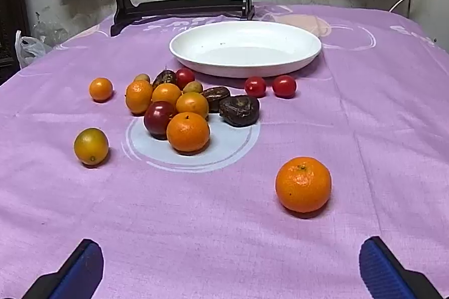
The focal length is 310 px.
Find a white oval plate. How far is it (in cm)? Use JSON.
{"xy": [235, 48], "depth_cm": 54.9}
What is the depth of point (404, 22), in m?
0.673
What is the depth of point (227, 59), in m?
0.502
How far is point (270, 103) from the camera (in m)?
0.388
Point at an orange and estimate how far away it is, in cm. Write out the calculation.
Pixel: (302, 179)
Opposite edges: (275, 185), (331, 185)
Apparent span = 331 - 275 = 56 px
Real span ≈ 4.4 cm
Distance = focal length × real span / apparent span = 310 × 4.4 / 56 = 24.4 cm
